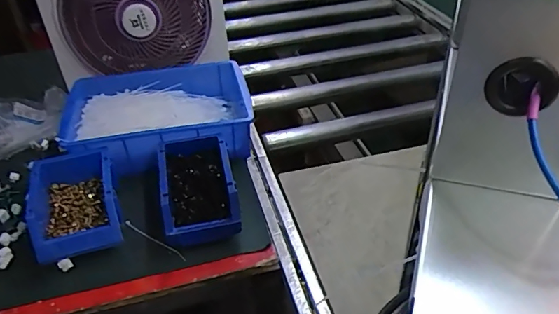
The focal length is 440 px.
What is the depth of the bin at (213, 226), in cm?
62.5
